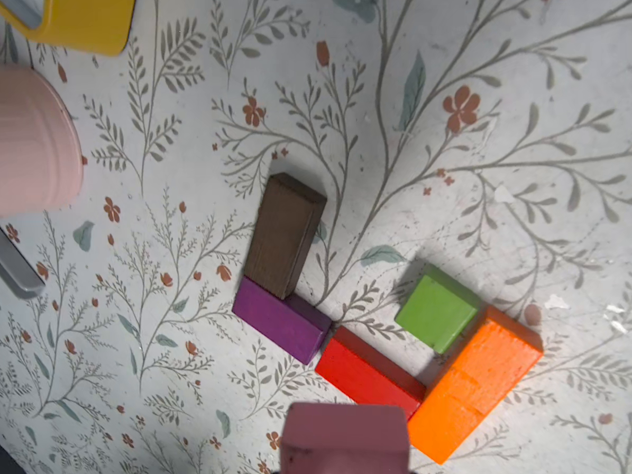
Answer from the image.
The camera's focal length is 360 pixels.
1. What does the purple bar at (282, 318) measure lengthwise (centimetres)?
6.0 cm or so.
2. Of the two, the red bar at (369, 373) and the pink block, which one is farther back?
Looks like the red bar.
3. Quick check: the purple bar at (282, 318) wider than 7 cm? True or false?
False
4. Depth to the purple bar at (282, 318), please. In centimetres, please.
Roughly 21.1 cm.
5. Give the depth of the orange bar at (473, 384) relative to the camera. In centimetres, please.
That's 17.9 cm.
